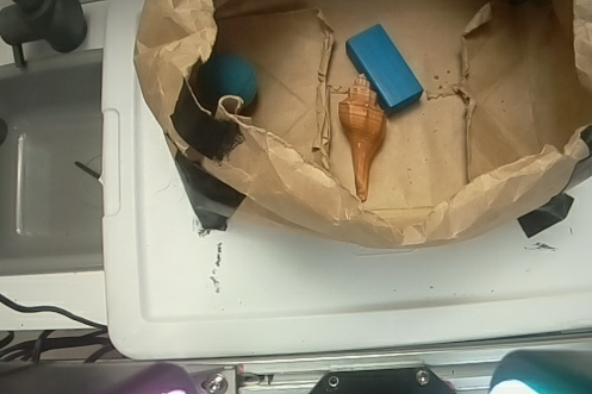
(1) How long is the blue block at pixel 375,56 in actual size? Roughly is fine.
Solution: Approximately 6 centimetres.
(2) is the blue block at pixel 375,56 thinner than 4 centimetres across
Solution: Yes.
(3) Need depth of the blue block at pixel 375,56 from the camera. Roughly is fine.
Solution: Approximately 28 centimetres.
